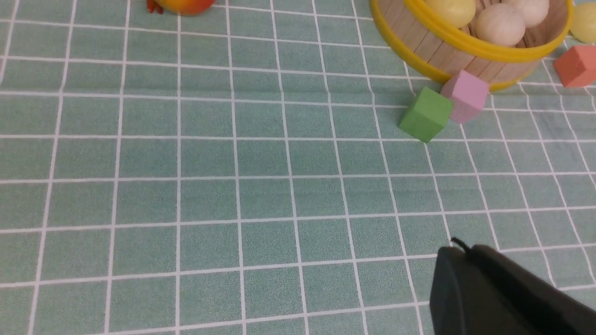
i need the depth for the basket near (447, 51)
Round it. Approx. 0.43 m.
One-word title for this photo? Tabletop
How far does the spot at pixel (477, 174) sit from the spot at pixel (444, 253)? Round it. Approx. 0.35 m.
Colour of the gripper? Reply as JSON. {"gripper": "black"}
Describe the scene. A grey-green surface with a grid of pale lines fills most of the view. Along the top are a red and orange object, a yellow-rimmed container holding rounded yellow and beige items, and a few coloured blocks. Part of a black gripper shows at the lower right.
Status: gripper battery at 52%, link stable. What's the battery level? The gripper battery is at 52%.
Work out how far the spot at pixel (263, 242) is from the camera's viewpoint. Round it. Approx. 0.34 m.
